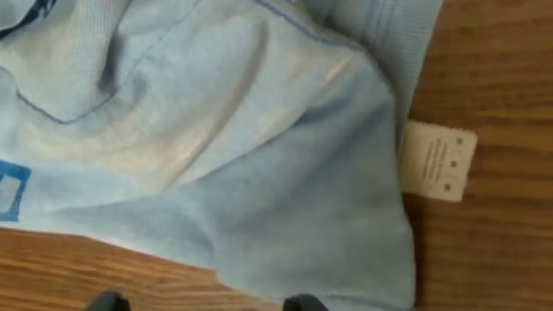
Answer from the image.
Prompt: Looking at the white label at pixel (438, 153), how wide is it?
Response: 24 mm.

